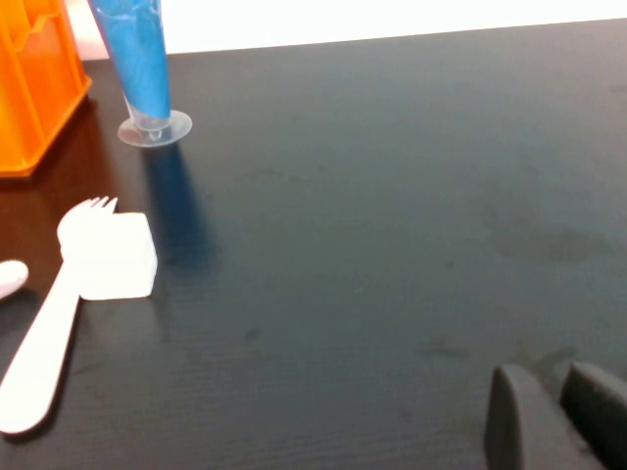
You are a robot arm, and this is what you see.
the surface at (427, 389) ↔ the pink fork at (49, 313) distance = 17cm
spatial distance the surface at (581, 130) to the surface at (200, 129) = 26cm
